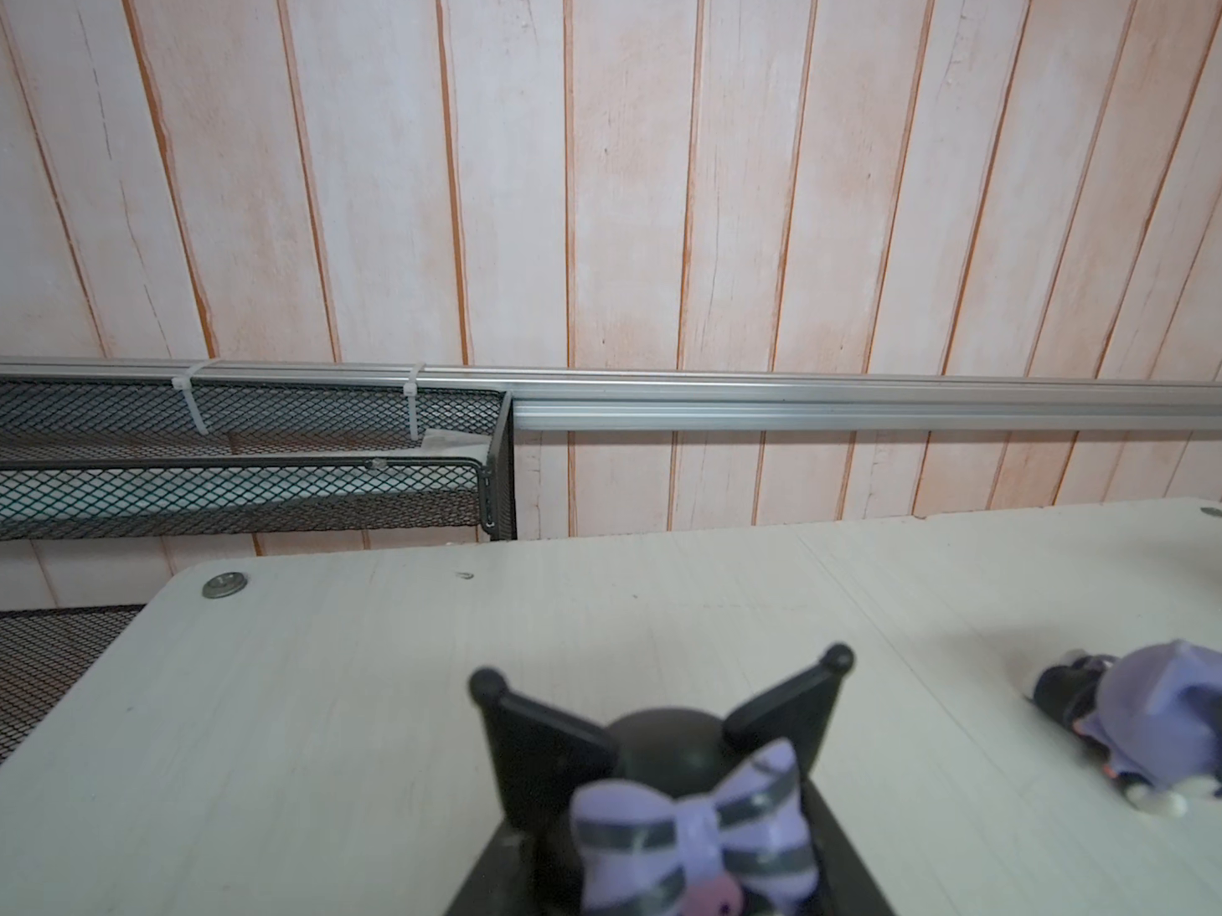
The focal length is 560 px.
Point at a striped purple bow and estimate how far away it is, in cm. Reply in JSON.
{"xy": [656, 845], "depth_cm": 6.2}
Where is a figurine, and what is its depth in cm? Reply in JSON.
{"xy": [1192, 730], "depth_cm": 12.3}
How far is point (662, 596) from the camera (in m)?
0.195
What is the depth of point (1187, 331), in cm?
45.5
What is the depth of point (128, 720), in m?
0.139
